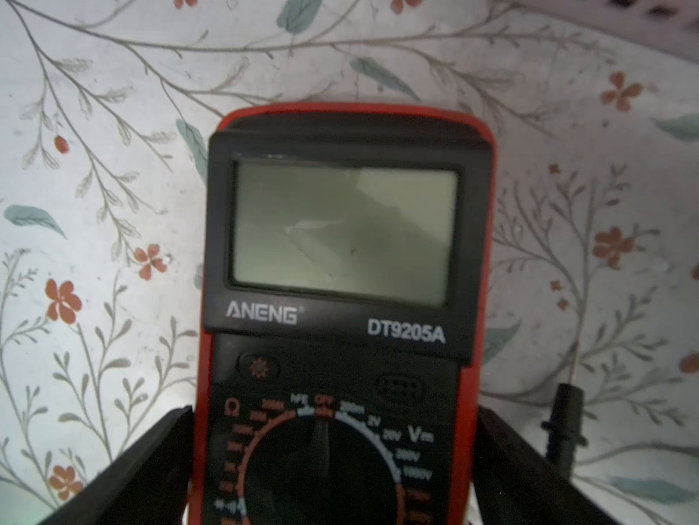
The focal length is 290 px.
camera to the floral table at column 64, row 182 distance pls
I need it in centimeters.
~11.7 centimeters
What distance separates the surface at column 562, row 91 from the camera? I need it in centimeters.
~10.8 centimeters
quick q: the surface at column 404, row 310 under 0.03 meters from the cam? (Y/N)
N
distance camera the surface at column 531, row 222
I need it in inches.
~4.4 inches
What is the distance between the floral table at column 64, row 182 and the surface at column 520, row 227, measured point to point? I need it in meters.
~0.184 meters
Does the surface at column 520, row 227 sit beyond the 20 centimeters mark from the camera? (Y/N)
N
